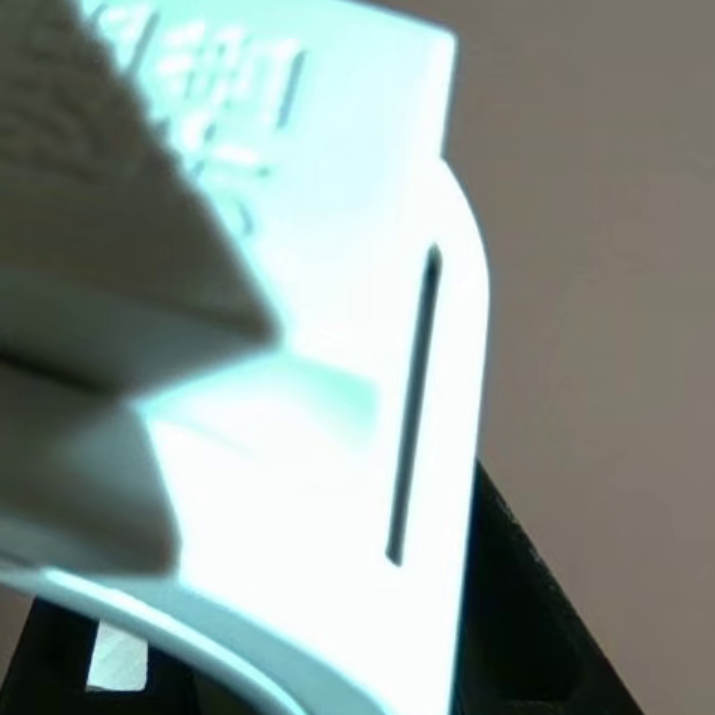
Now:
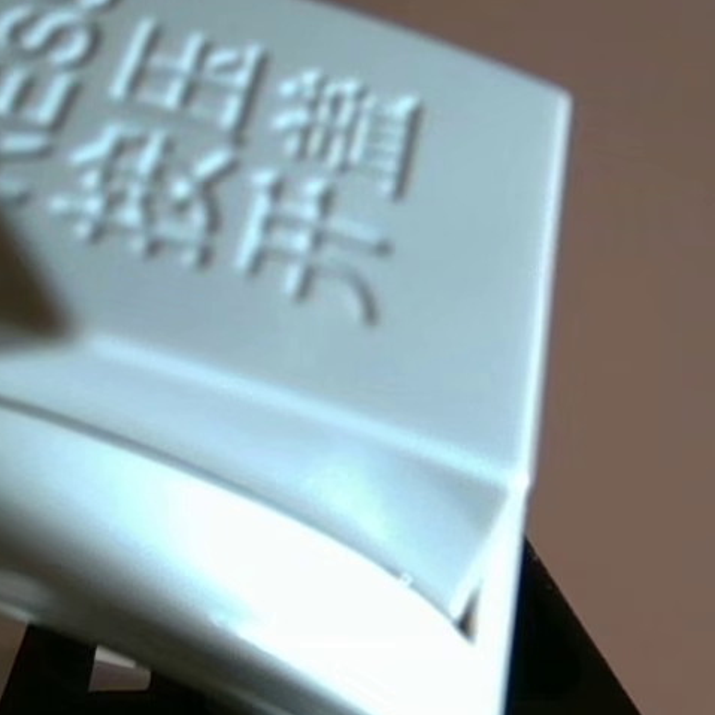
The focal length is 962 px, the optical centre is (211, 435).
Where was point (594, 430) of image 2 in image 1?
[710, 394]
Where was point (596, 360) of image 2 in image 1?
[700, 319]
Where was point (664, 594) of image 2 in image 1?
out of view
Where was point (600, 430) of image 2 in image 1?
out of view
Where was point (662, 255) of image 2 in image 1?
out of view
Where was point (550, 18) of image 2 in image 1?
out of view
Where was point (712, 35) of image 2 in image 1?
out of view
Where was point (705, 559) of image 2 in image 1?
out of view
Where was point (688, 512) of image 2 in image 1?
out of view
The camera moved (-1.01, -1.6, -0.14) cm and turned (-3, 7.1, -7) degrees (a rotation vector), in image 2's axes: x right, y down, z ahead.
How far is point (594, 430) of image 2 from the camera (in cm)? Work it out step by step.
In image 1: (710, 394)
Lens distortion: small
With the camera's turn undone = (710, 394) rotated by (3, -7.1, 7) degrees = (572, 398)
Shift in y = 398 - 430 = -32 px
Pixels from centre = 398 - 435 = -37 px
Depth = (focal length × move down - pixels from centre × move ahead) / shift = (962 × (-1.6) - (-37) × (-0.14)) / (-32) = (-1539.2 - 5.18) / (-32) = -1544.38 / (-32) = 48.3 cm
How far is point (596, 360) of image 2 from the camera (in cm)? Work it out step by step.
In image 1: (700, 319)
Lens distortion: small
With the camera's turn undone = (700, 319) rotated by (3, -7.1, 7) degrees = (574, 326)
Shift in y = 326 - 360 = -34 px
Pixels from centre = 326 - 435 = -109 px
Depth = (focal length × move down - pixels from centre × move ahead) / shift = (962 × (-1.6) - (-109) × (-0.14)) / (-34) = (-1539.2 - 15.26) / (-34) = -1554.46 / (-34) = 45.7 cm
